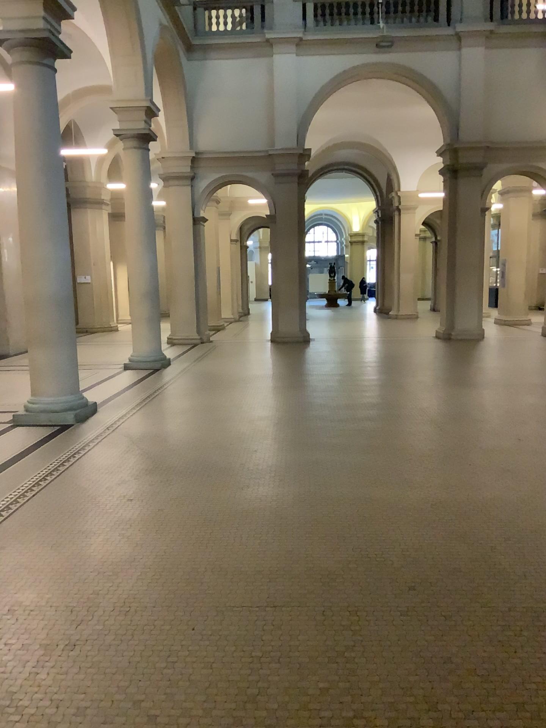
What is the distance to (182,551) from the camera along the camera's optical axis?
351 cm

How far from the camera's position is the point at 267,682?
2354 millimetres

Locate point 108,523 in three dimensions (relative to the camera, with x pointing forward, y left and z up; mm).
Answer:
(3953, 1072, -1095)

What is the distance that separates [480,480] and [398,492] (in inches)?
27.0

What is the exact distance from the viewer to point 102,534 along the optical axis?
377cm

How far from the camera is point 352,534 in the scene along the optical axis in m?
3.70

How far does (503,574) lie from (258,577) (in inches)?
50.4

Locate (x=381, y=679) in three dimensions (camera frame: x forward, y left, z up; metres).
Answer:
(2.36, -0.43, -1.26)

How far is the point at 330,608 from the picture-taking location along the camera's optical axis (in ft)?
9.39

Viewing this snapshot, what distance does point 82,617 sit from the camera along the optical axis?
2.84 m

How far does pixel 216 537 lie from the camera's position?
3.70 metres

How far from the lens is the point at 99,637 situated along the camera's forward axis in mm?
2680

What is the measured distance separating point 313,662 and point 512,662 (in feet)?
2.64

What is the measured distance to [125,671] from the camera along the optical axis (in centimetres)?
245

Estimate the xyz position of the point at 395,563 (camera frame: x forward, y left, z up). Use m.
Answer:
(3.31, -0.68, -1.13)
